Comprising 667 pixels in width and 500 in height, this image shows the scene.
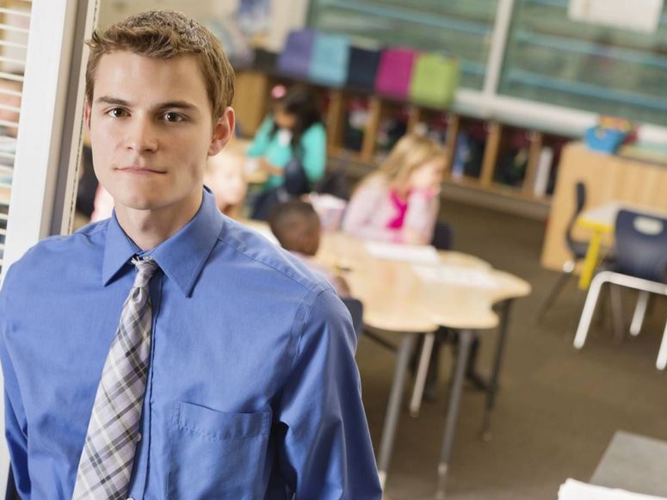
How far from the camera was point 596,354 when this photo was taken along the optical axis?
21.1 ft

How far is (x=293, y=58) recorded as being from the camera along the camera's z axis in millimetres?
10872

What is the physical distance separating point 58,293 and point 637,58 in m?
9.54

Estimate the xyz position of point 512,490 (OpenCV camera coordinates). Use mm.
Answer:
(745, 999, 4418)

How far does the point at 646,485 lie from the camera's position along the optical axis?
2643 millimetres

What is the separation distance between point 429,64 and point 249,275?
9272 millimetres

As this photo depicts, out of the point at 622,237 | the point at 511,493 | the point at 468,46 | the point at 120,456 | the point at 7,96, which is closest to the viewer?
the point at 120,456

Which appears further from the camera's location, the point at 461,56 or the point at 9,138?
the point at 461,56

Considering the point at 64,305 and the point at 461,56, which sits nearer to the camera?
the point at 64,305

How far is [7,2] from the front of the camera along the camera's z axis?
2.10 meters

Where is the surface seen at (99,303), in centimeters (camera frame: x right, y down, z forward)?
(-36, 8, 162)

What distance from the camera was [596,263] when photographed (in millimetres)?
7630

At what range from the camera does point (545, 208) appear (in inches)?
396

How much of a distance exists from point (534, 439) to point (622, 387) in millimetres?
1133

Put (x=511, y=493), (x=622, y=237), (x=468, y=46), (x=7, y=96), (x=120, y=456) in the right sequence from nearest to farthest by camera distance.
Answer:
(x=120, y=456) → (x=7, y=96) → (x=511, y=493) → (x=622, y=237) → (x=468, y=46)

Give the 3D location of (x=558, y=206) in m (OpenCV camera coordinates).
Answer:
(1.78, -0.34, 8.40)

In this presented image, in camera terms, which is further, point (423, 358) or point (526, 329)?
point (526, 329)

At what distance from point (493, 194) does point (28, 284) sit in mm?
8870

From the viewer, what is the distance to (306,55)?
35.6ft

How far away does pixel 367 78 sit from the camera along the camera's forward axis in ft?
35.3

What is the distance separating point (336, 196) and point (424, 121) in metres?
4.66

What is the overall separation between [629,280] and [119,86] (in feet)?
17.3

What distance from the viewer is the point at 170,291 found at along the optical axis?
1599 mm
